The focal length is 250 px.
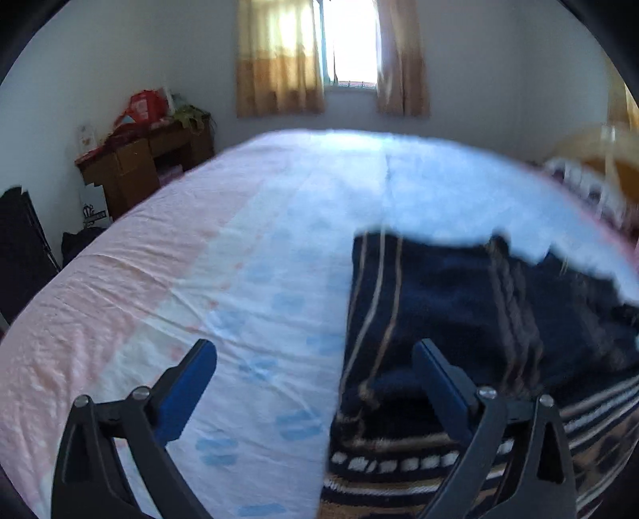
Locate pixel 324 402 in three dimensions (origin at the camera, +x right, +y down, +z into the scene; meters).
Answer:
(0.009, 0.089, 0.152)

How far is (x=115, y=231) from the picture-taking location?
366 millimetres

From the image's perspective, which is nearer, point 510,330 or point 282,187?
point 510,330

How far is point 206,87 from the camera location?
64.93 inches

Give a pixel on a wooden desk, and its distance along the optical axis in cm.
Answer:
(144, 160), 126.3 cm

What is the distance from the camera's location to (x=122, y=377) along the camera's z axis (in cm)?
15.2

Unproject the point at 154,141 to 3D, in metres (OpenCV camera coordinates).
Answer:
(-1.148, -0.963, 1.315)

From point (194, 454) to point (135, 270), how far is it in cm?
25.6

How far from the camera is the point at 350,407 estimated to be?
0.424 feet

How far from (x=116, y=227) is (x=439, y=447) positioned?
599 millimetres

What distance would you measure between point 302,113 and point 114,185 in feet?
5.10

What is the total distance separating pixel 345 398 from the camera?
0.14 metres

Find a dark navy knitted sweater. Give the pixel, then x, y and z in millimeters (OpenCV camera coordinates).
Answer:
[471,304], at (143, 27, 183)

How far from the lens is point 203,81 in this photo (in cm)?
160.9

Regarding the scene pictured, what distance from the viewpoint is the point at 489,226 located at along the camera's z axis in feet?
1.06

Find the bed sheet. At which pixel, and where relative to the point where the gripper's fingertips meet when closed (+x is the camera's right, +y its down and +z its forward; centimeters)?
(240,248), offset (-9.0, -6.7, 16.8)

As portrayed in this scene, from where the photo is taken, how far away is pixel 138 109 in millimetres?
1338

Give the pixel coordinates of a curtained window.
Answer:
(348, 44)

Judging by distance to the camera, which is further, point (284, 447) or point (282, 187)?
point (282, 187)

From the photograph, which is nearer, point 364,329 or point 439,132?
point 364,329

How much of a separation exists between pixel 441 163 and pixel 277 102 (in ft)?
5.40
